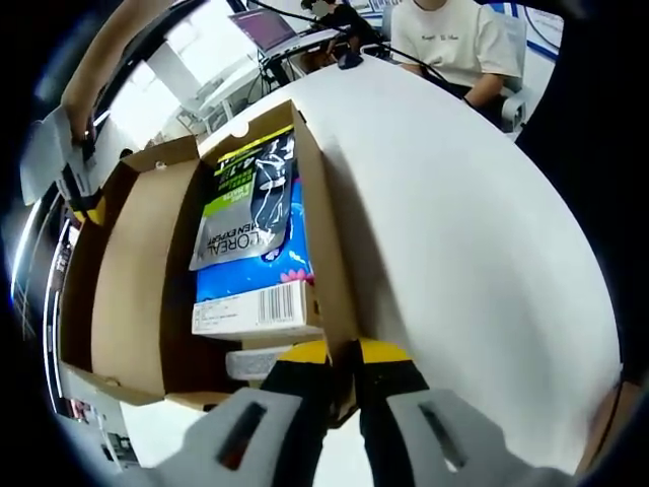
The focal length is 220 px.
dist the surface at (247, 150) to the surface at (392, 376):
262 millimetres
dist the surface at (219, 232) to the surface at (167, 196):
109 millimetres
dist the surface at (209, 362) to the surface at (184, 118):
3895 millimetres
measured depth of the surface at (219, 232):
181 millimetres
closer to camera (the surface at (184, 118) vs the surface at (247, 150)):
The surface at (247, 150)
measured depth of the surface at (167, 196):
197 millimetres
